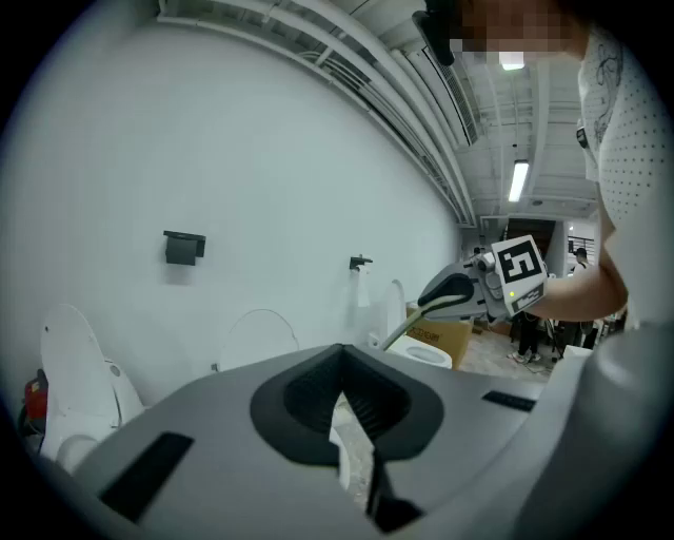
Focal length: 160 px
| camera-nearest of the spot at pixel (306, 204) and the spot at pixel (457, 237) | the spot at pixel (306, 204) |
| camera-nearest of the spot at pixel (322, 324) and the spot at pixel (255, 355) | the spot at pixel (255, 355) |
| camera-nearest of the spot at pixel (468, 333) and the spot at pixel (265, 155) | the spot at pixel (265, 155) |
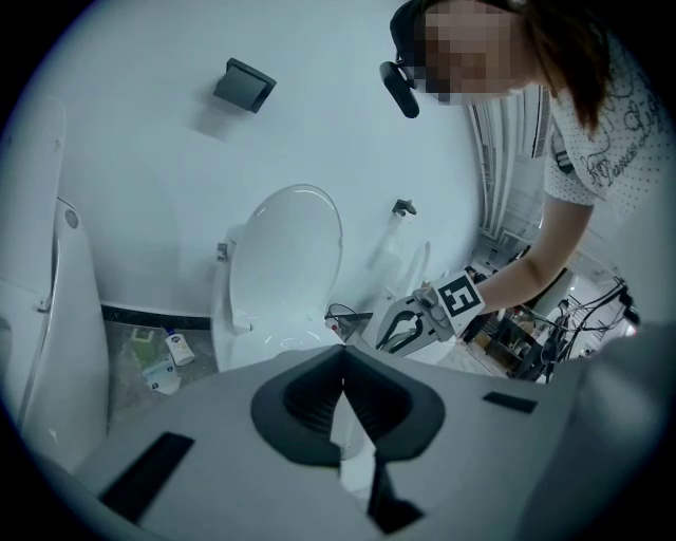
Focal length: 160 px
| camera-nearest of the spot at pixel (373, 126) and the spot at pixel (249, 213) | the spot at pixel (249, 213) |
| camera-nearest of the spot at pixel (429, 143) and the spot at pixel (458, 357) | the spot at pixel (429, 143) |
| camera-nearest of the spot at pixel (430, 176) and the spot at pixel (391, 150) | the spot at pixel (391, 150) |
